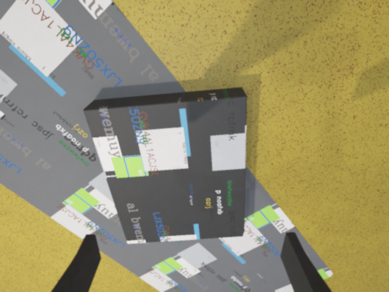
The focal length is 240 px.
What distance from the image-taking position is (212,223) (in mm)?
269

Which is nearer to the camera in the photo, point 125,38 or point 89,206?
point 125,38

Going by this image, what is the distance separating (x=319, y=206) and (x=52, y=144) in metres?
0.313

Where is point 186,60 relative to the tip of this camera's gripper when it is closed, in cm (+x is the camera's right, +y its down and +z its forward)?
(-0.5, -13.0, 7.5)

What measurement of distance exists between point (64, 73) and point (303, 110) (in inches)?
8.82

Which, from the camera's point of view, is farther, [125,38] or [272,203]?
[272,203]

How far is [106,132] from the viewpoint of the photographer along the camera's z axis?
0.213 meters

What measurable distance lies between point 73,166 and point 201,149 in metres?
0.146

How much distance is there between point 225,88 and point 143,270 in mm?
289

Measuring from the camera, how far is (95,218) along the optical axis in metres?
0.301

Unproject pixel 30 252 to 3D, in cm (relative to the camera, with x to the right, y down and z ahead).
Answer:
(-22.8, 14.8, 33.3)

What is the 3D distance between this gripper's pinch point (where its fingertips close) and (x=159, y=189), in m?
0.115

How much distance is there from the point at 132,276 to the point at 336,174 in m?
0.314

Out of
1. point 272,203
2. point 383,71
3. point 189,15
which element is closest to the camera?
point 189,15

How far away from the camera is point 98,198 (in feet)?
0.939

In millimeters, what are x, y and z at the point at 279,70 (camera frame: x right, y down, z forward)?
(76, -67, 214)

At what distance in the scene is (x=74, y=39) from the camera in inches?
7.90

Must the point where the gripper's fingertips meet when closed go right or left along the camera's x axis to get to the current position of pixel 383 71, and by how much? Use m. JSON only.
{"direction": "right", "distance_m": 0.171}

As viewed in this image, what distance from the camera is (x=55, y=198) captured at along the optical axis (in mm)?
286

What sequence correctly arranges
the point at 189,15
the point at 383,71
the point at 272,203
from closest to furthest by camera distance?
1. the point at 189,15
2. the point at 383,71
3. the point at 272,203

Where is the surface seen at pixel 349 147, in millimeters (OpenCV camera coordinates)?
(163, 2, 254)

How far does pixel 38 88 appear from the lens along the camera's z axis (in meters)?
0.220

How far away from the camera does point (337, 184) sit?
0.912 feet

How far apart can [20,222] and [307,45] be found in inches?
14.90

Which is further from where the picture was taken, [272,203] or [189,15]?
[272,203]

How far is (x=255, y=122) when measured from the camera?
239 millimetres
